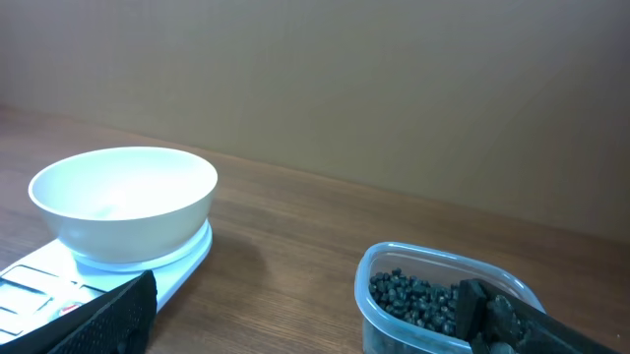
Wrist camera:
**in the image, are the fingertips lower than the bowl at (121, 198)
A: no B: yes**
B

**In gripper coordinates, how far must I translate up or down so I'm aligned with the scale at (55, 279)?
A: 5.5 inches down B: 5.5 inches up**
A

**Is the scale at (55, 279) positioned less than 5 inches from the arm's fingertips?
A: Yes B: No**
B

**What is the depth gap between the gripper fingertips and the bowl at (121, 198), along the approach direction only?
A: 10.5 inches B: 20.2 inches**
A

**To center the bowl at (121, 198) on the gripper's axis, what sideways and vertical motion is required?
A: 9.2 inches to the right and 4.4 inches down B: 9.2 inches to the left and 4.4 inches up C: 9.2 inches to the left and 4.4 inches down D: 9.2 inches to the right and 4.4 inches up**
C

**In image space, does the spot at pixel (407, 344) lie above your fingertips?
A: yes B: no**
B

